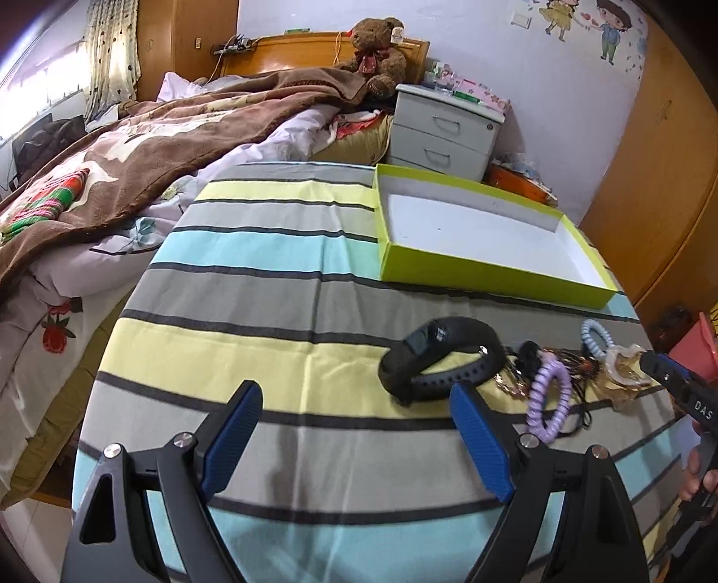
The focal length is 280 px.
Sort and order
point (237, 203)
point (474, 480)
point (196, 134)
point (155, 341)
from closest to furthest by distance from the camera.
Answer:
1. point (474, 480)
2. point (155, 341)
3. point (237, 203)
4. point (196, 134)

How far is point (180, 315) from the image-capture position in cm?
16.4

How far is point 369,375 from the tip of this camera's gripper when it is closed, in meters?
0.03

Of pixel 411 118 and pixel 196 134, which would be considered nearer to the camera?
pixel 196 134

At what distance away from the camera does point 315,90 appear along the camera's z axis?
2.435 feet

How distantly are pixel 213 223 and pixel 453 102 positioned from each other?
0.94m

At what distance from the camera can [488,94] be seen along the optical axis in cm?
83.1

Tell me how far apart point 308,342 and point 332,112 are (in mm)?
900

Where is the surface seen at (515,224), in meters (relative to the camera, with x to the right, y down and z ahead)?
(0.207, -0.108, 0.301)

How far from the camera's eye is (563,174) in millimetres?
995

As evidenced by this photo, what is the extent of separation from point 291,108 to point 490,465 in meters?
0.84

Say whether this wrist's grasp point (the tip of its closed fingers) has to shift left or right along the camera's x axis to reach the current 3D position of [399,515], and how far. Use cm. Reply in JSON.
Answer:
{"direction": "right", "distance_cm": 2.3}

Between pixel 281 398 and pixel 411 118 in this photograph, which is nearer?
pixel 281 398

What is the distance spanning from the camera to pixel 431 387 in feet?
0.49

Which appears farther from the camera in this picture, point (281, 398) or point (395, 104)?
point (395, 104)

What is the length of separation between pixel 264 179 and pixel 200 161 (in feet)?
0.87

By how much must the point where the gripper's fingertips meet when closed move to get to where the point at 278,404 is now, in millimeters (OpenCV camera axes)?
(-41, 17, 9)

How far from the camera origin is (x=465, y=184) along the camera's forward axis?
286 millimetres

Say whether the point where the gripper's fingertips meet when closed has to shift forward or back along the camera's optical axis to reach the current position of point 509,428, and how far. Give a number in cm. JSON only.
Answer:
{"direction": "back", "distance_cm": 5.4}

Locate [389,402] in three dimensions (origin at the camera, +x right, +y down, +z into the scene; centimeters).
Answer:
(1.9, 5.3, 14.8)

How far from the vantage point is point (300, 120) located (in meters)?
0.59

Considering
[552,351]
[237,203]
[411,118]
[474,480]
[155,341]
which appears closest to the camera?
[474,480]

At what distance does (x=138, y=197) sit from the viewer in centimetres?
33.2

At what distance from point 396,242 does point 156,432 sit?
0.23m

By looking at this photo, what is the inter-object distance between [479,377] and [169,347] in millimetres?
187

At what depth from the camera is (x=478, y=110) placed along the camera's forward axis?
0.70 metres

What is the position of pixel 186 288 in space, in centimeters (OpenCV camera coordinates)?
(-12.6, -1.5, 17.8)
